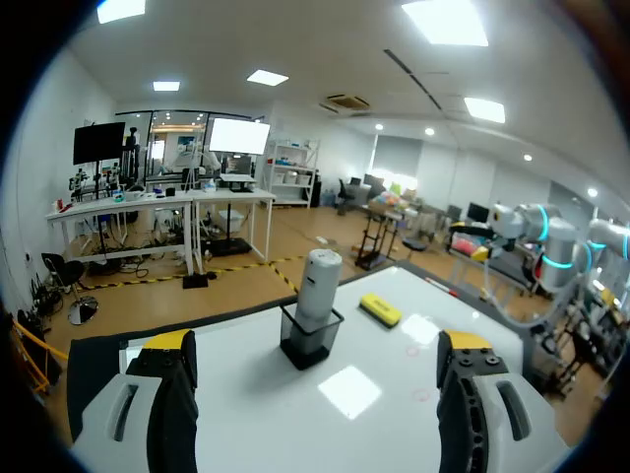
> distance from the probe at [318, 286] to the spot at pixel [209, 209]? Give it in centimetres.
Around 292.0 cm.
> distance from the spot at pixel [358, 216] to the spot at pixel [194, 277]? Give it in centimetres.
Around 439.5 cm.
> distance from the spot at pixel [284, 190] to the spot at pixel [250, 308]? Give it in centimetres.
Around 479.0 cm.
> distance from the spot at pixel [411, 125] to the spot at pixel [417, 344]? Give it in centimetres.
Around 475.2 cm.
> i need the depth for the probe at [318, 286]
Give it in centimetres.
That's 26.9 cm.
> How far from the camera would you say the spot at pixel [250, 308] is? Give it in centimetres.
42.7 cm.
